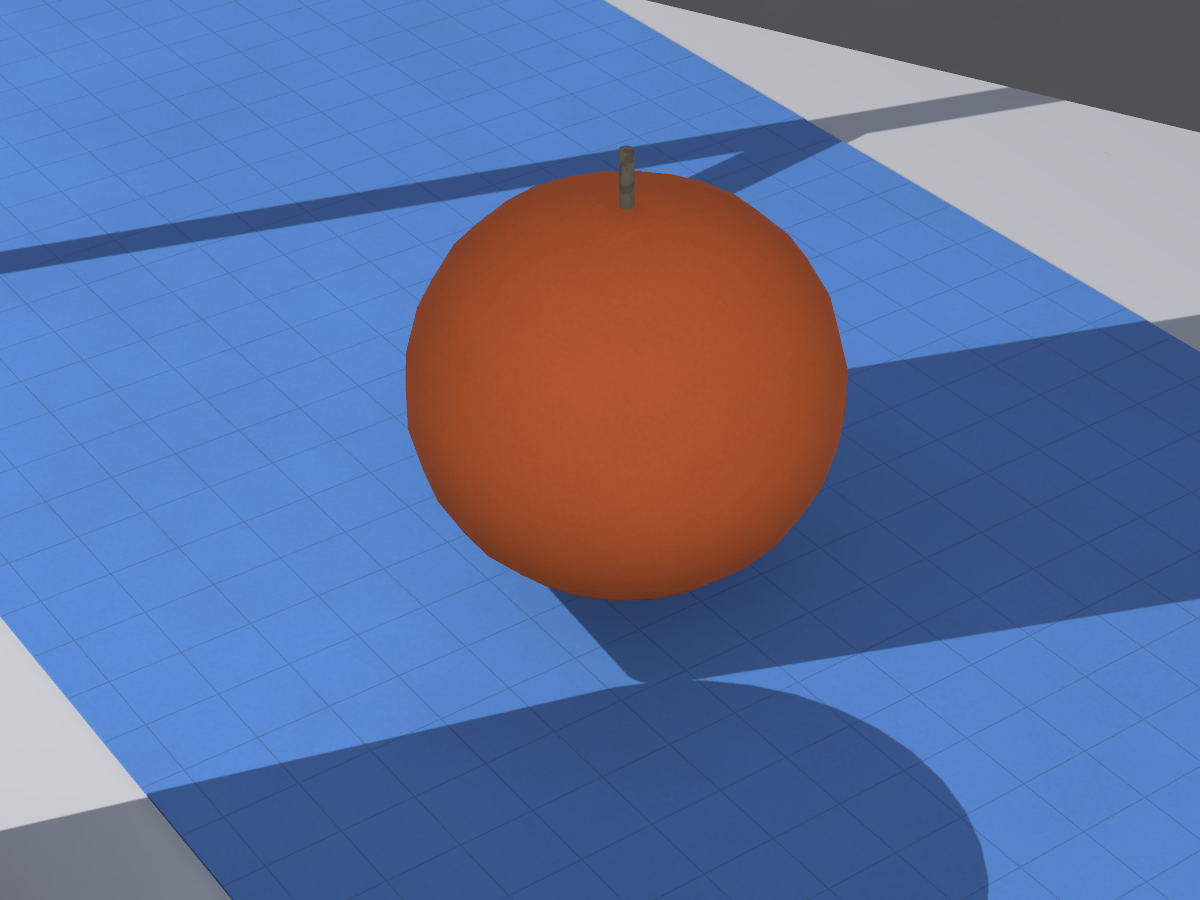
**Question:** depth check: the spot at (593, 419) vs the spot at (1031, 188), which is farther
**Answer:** the spot at (1031, 188)

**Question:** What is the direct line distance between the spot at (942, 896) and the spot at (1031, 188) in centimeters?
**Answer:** approximately 22.3 centimetres

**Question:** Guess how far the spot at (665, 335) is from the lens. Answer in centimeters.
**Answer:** approximately 38.2 centimetres

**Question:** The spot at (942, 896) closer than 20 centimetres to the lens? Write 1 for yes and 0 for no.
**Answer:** 0

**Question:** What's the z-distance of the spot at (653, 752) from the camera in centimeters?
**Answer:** approximately 39.2 centimetres

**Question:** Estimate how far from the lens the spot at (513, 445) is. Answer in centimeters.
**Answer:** approximately 38.7 centimetres

